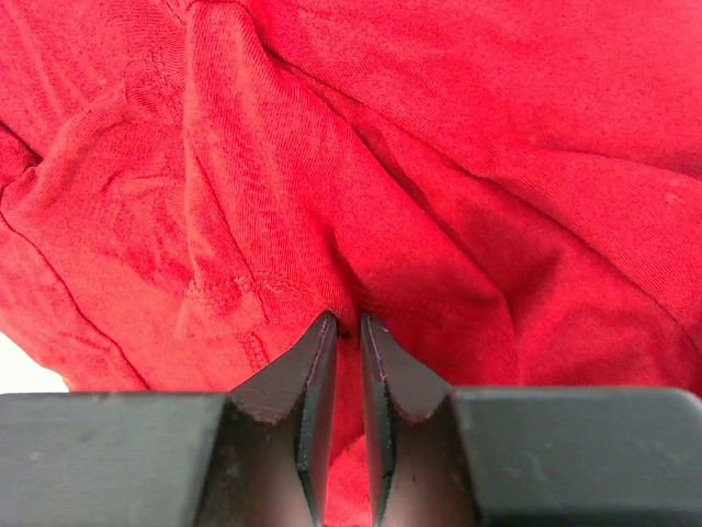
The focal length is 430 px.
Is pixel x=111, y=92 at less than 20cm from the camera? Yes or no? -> yes
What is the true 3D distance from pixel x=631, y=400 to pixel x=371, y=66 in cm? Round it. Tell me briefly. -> Estimated: 11cm.
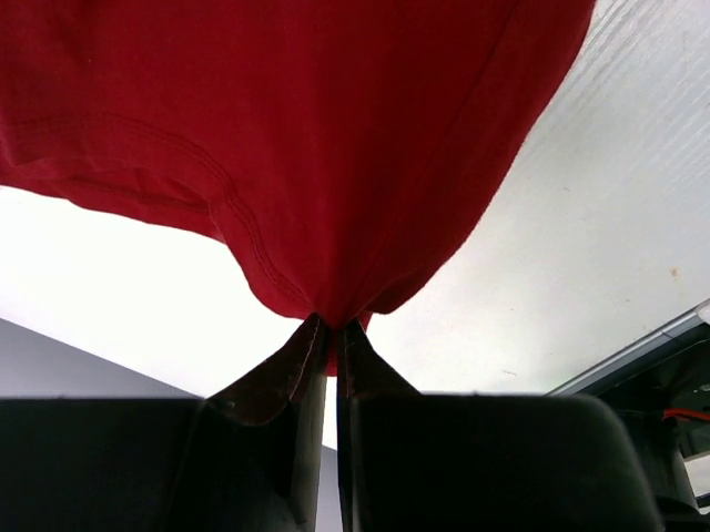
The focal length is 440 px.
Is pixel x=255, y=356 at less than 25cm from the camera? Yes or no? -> no
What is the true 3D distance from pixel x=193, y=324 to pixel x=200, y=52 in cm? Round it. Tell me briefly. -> Estimated: 22cm.
